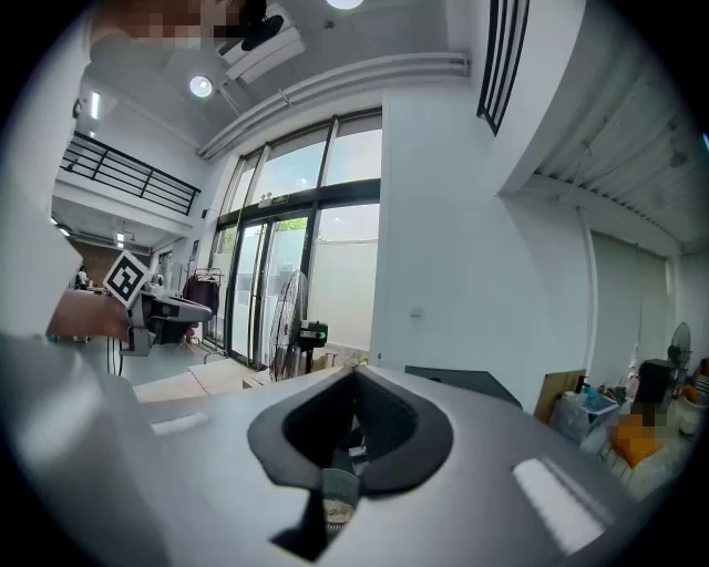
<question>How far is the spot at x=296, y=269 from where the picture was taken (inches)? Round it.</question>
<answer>83 inches</answer>
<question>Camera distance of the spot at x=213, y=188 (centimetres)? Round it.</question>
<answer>261 centimetres</answer>
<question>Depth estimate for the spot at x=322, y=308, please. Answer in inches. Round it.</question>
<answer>76 inches</answer>
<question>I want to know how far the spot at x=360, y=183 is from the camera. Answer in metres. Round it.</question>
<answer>1.84 metres</answer>
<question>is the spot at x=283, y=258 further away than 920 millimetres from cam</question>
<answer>Yes</answer>
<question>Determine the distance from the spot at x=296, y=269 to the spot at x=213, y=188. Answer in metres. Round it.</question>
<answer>2.90 metres</answer>
